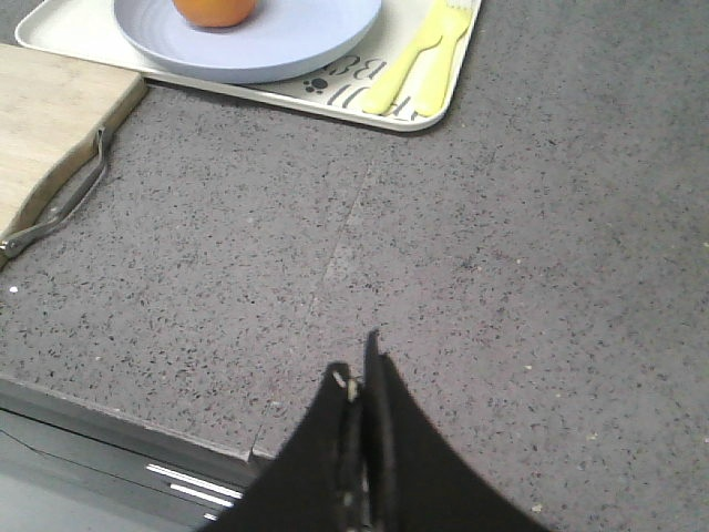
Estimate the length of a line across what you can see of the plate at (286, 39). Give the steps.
True span ≈ 18.0 cm
Edges: (131, 42), (358, 42)
Span in the image = 358 − 131 = 227 px
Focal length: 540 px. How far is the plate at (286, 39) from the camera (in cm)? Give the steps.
Distance = focal length × true span / span in the image = 540 × 18.0 / 227 = 42.8 cm
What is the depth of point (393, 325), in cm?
31.7
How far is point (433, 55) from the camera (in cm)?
46.0
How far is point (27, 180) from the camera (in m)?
0.364
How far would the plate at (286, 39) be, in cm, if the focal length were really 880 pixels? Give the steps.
Distance = focal length × true span / span in the image = 880 × 18.0 / 227 = 69.8 cm
